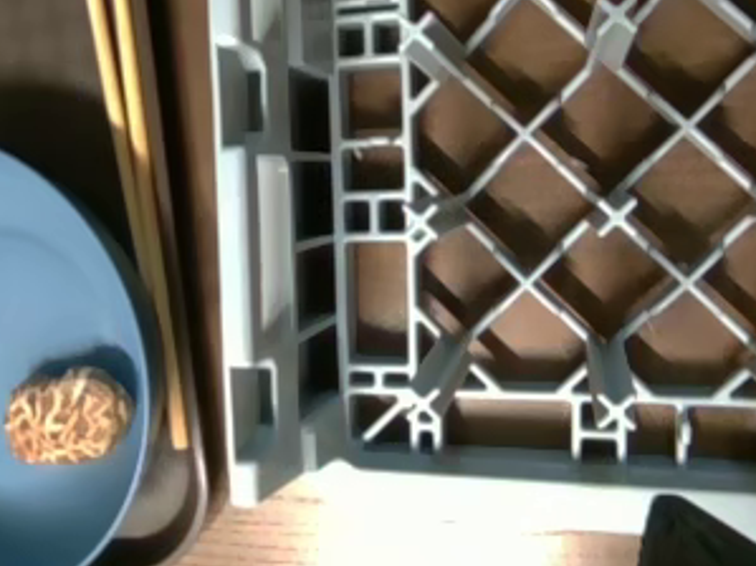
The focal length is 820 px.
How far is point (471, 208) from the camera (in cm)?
31.7
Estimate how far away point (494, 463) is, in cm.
31.1
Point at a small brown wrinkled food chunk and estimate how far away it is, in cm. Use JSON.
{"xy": [69, 415], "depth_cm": 35.1}
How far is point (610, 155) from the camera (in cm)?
30.1
